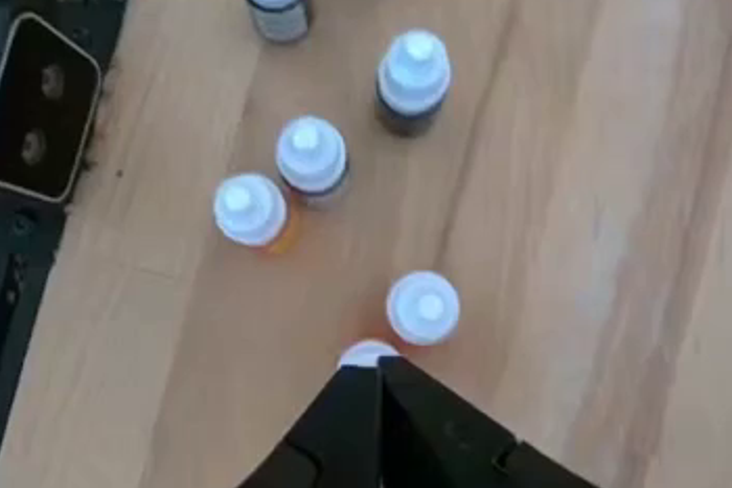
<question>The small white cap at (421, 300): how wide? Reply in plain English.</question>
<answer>The real-world width of the small white cap at (421, 300) is close to 1.7 cm.</answer>
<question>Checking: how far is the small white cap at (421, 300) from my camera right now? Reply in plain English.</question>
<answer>By my estimate, the small white cap at (421, 300) is 15.6 cm from the camera.</answer>
